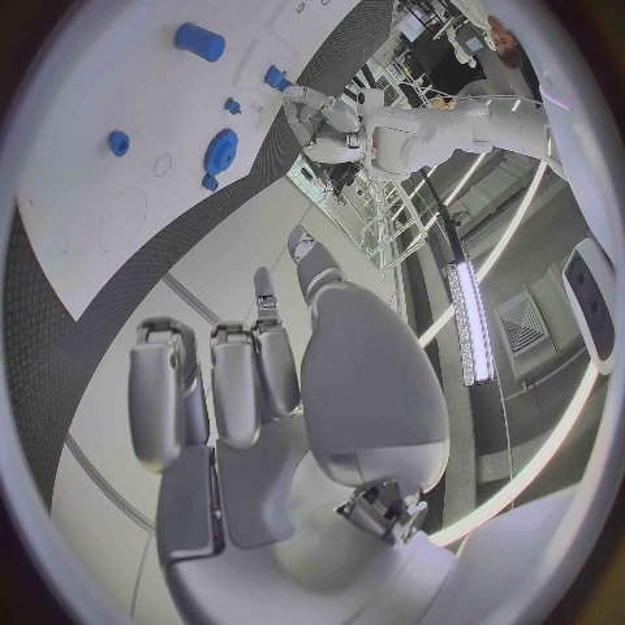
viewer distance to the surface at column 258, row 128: 25 centimetres
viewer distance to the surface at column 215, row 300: 100 centimetres
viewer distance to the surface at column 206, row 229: 37 centimetres
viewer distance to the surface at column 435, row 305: 230 centimetres
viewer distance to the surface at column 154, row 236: 19 centimetres
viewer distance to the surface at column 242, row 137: 23 centimetres
